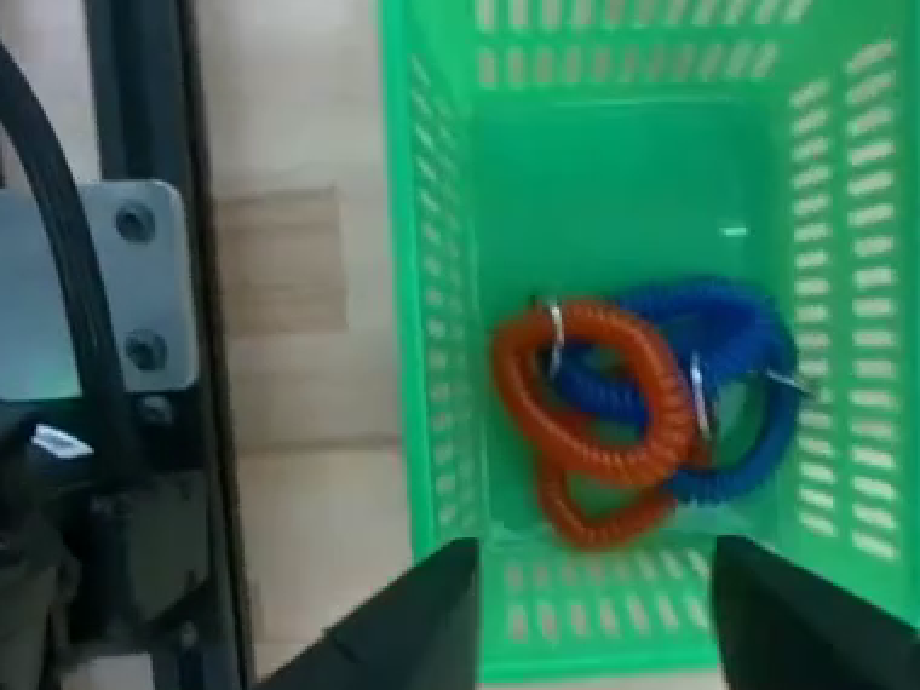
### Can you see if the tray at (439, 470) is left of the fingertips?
yep

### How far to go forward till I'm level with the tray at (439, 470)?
2.4 in along the approach axis.

